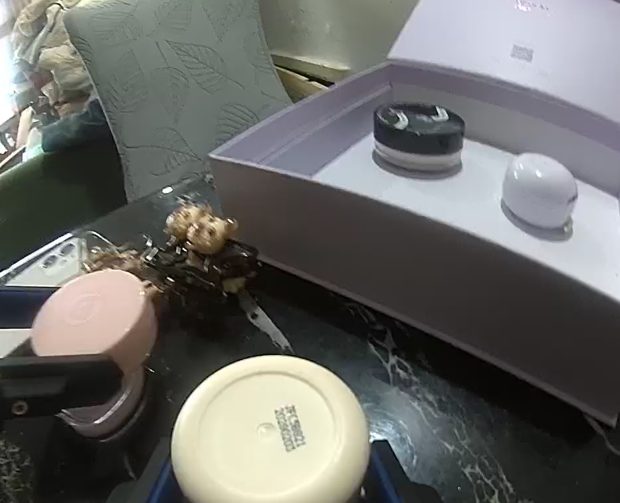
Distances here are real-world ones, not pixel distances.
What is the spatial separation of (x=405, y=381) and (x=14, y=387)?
14.5 centimetres

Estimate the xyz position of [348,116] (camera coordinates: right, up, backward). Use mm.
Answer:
(30, 105, -301)

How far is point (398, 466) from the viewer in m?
0.09

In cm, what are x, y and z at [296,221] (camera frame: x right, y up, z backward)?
(-0.6, 1.4, -18.8)

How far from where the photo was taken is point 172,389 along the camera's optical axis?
0.535 feet

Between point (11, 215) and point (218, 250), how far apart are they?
92.9cm

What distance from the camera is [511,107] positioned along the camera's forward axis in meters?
0.29

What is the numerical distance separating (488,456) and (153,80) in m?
0.84

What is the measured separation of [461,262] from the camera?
0.15 m

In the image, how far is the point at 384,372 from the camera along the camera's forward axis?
6.47 inches

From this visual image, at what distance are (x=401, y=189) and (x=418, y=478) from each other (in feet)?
0.61

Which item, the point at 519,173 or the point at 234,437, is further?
the point at 519,173

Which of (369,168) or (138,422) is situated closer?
(138,422)

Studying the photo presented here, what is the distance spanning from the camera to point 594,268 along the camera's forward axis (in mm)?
203

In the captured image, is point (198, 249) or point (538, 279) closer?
point (538, 279)

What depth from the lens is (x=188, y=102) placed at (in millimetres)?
787

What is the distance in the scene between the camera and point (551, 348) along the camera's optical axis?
13.9cm

